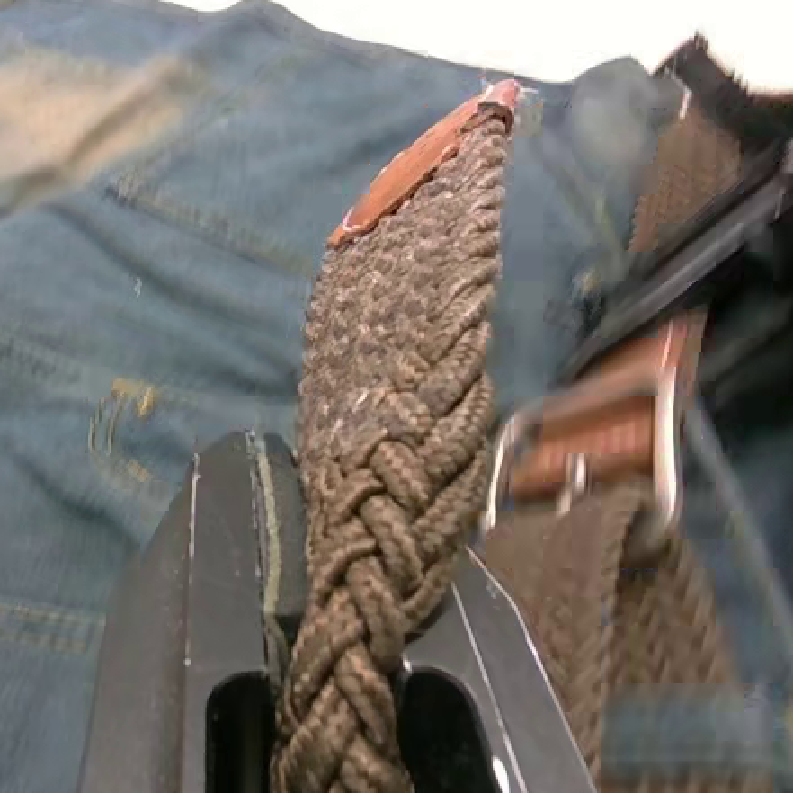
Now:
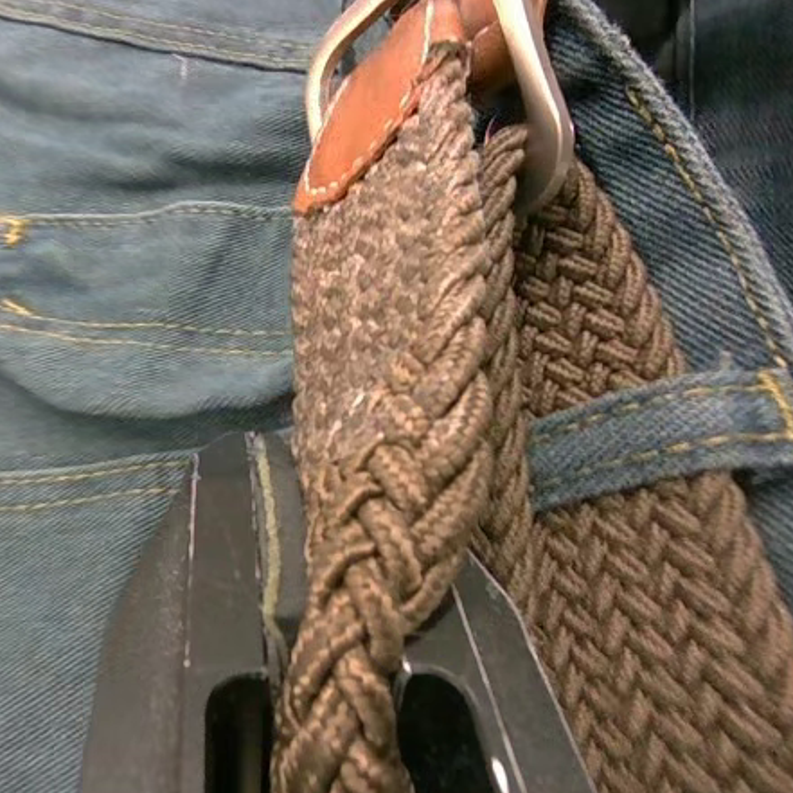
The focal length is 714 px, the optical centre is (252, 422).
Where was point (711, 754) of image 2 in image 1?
out of view
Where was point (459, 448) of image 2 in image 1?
moved
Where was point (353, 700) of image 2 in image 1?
moved
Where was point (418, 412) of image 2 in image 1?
moved
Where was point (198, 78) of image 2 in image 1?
hidden
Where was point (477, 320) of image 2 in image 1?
on the gripper
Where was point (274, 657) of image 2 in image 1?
on the gripper
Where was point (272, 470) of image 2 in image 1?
on the gripper
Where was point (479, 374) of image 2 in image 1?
on the gripper
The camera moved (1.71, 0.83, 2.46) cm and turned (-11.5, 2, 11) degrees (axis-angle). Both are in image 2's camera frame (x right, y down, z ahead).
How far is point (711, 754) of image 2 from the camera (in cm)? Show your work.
Same point in image 1: out of view, so can't triangulate
Depth by eye: about 7.4 cm
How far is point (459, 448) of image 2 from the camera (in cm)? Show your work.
Same point in image 1: it moved, so can't triangulate
Depth by eye: about 6.3 cm
